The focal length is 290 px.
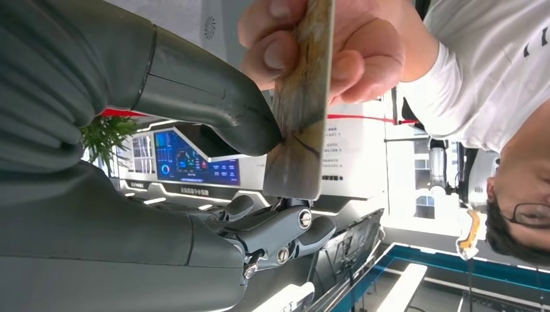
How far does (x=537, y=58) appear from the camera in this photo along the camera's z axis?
19.54 inches

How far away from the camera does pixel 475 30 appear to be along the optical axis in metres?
0.513

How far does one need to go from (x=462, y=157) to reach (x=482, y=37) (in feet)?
3.390

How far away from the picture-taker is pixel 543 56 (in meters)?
0.491

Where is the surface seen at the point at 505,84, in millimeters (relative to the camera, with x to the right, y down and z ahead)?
(422, -127, 523)

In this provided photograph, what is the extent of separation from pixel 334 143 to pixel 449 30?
3.242 metres

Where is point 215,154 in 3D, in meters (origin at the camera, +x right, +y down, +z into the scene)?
(-0.207, -0.001, 1.030)

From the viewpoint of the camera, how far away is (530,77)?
19.95 inches

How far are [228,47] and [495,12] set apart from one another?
0.834 meters

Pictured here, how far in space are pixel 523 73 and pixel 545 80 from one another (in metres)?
0.033

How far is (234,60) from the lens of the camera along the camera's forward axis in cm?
110.9

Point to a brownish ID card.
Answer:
(300, 117)

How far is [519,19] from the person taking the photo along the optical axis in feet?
1.605

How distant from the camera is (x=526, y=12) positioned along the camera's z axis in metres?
0.486

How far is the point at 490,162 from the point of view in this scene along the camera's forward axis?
1.277 metres
